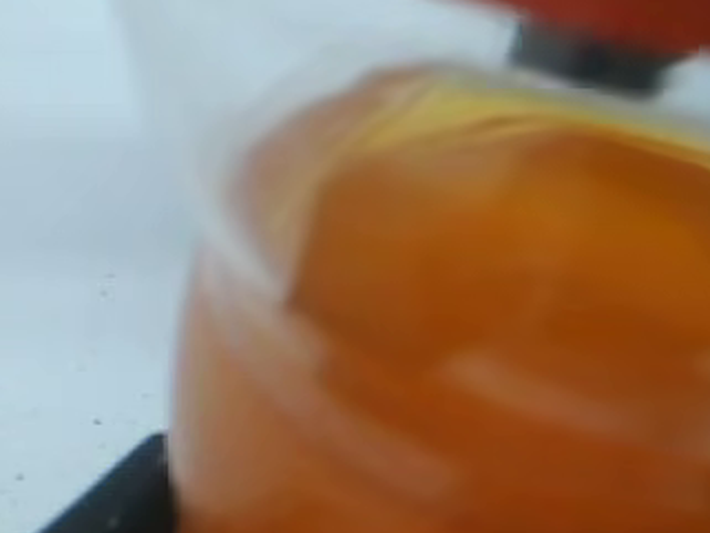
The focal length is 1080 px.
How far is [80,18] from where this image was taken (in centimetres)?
27.4

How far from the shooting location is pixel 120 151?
240 millimetres

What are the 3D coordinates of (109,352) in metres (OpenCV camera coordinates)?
(-0.043, 0.015, 0.196)

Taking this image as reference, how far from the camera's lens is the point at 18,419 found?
186 mm

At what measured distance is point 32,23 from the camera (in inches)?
10.73

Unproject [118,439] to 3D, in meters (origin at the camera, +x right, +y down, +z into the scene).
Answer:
(-0.038, 0.028, 0.182)

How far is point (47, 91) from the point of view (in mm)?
254

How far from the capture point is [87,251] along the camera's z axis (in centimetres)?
21.6

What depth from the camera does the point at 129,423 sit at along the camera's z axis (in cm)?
18.5

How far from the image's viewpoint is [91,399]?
0.189 m

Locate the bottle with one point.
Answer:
[562, 467]
